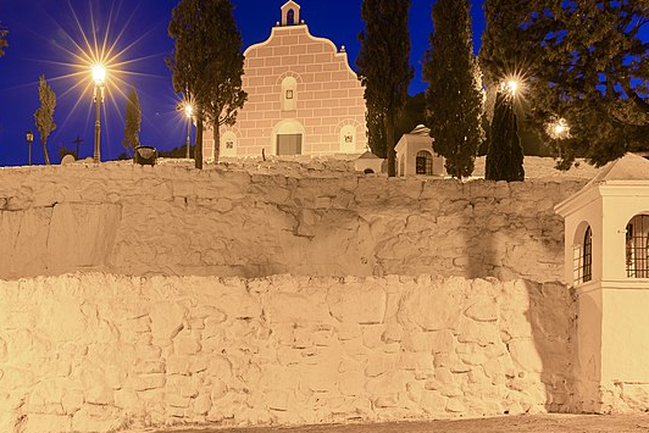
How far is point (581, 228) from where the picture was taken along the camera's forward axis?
12.7 m

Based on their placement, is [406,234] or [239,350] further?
[406,234]

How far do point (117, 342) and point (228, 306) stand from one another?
1628mm

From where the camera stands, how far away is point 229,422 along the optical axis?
1096 centimetres

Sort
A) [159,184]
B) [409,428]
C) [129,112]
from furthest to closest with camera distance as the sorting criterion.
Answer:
[129,112]
[159,184]
[409,428]

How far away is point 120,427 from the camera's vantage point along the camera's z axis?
10842 millimetres

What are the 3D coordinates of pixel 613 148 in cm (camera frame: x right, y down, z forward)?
(620, -148, 1752)

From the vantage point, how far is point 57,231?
17484 mm

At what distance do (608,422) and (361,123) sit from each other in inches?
1244

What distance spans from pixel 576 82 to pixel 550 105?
0.77m

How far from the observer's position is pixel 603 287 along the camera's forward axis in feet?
36.3

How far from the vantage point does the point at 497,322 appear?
38.2 feet

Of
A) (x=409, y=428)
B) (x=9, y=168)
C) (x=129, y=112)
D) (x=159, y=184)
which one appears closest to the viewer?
(x=409, y=428)

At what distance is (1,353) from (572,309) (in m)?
8.15

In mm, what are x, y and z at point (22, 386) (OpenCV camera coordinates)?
(-4173, 2344, 10953)

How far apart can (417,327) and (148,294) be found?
3880 millimetres

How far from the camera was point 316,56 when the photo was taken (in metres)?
41.6

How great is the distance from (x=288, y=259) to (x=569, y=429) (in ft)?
28.2

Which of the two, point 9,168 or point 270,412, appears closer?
point 270,412

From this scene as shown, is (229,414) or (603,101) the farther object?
(603,101)

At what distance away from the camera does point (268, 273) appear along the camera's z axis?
17206mm

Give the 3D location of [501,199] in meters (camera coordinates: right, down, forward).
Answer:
(4.06, -0.40, 18.58)

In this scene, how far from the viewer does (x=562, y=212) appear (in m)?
13.6
